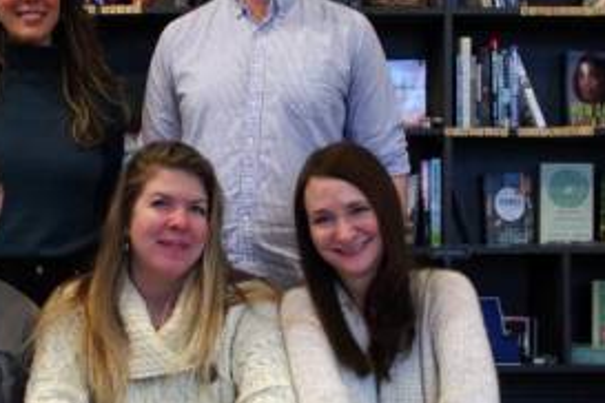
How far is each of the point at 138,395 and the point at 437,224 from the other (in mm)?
1672

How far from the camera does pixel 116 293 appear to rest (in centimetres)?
183

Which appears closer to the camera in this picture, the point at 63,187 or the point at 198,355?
the point at 198,355

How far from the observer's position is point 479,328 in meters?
1.87

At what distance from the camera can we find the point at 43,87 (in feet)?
7.92

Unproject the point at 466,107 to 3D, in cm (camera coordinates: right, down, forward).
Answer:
(47, -27, 330)

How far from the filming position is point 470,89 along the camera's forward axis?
10.9ft

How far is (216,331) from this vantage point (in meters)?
1.81

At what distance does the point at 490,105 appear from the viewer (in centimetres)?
335

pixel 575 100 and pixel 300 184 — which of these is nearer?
pixel 300 184

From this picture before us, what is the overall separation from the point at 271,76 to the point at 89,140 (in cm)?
42

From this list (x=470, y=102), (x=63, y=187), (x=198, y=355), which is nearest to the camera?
(x=198, y=355)

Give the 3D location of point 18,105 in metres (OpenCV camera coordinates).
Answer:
(-0.61, -0.21, 2.38)

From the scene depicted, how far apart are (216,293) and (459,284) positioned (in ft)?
1.37

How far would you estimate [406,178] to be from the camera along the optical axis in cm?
269

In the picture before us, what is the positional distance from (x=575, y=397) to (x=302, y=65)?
1.71 metres

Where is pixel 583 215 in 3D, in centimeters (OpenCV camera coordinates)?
(84, 4, 348)

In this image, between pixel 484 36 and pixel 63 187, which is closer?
pixel 63 187

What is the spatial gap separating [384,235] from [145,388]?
0.47 m

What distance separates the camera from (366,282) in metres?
1.90

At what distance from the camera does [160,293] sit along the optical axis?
1.86m

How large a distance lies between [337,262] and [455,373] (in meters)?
0.26

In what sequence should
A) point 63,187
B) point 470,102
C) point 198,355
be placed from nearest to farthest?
point 198,355, point 63,187, point 470,102
